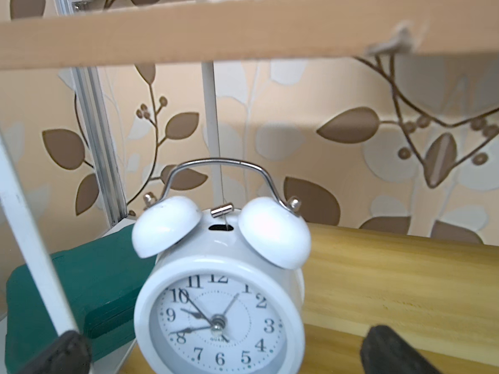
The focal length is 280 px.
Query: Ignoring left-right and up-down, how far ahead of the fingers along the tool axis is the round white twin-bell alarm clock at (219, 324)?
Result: 4 cm
